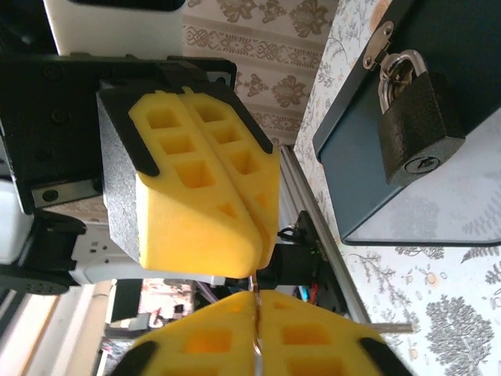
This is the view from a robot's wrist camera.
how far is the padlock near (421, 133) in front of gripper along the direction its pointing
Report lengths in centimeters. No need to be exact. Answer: 3
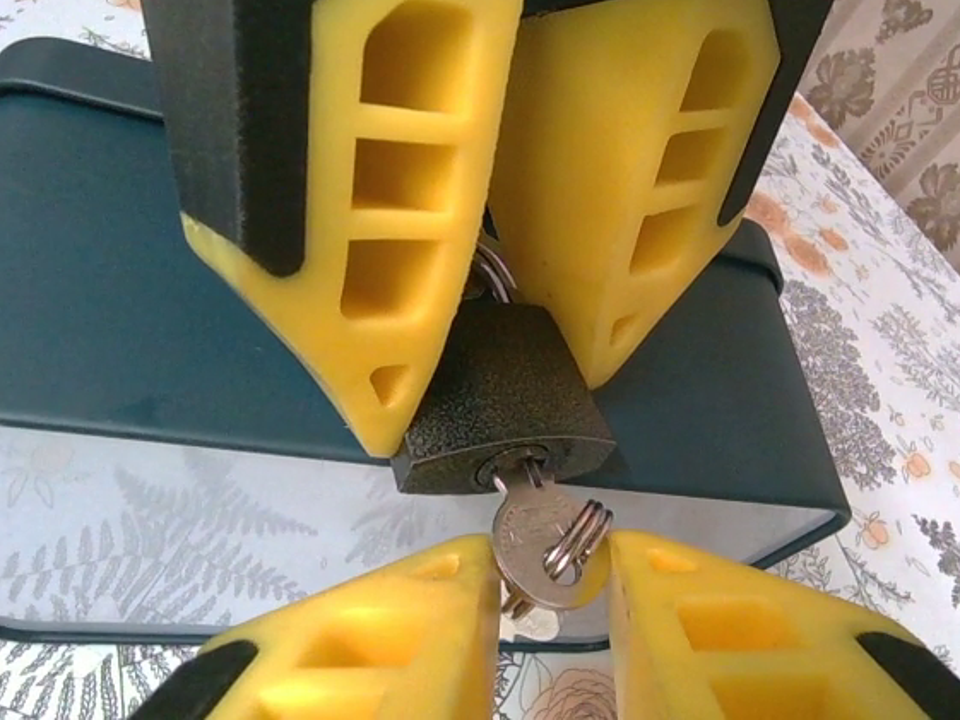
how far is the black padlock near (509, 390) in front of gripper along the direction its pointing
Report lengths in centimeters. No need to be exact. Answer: 1
